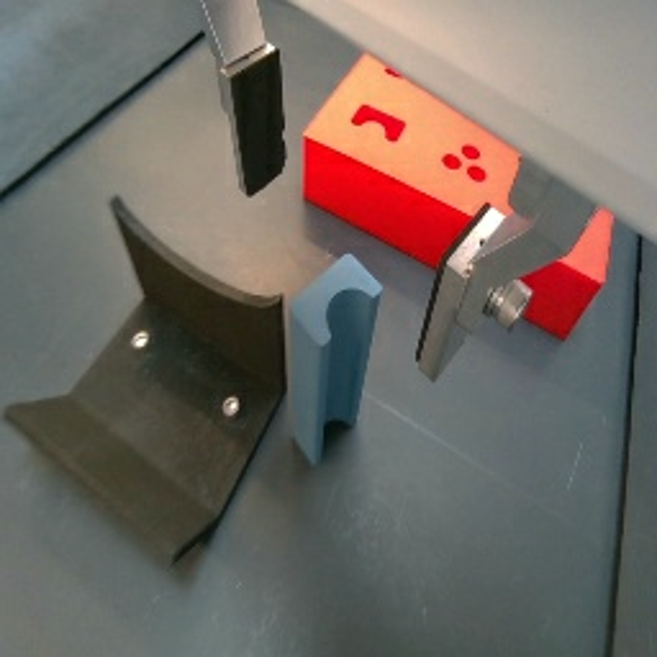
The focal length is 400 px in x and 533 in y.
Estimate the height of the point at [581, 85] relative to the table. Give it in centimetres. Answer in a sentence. The point at [581, 85] is 20.9 centimetres above the table.
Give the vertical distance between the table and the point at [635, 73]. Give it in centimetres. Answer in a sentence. Measured up from the table, the point at [635, 73] is at 21.2 centimetres.
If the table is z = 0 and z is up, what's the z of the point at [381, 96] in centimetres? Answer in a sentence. Relative to the table, the height of the point at [381, 96] is 4.9 centimetres.
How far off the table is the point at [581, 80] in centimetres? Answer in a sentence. Relative to the table, the height of the point at [581, 80] is 20.9 centimetres.
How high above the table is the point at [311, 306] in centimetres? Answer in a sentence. Measured up from the table, the point at [311, 306] is at 10.0 centimetres.
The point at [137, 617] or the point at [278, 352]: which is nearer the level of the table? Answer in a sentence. The one that's lower is the point at [137, 617].
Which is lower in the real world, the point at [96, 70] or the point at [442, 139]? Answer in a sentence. Of the point at [96, 70] and the point at [442, 139], the point at [96, 70] is lower.
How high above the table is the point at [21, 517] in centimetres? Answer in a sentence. Relative to the table, the height of the point at [21, 517] is 0.0 centimetres.
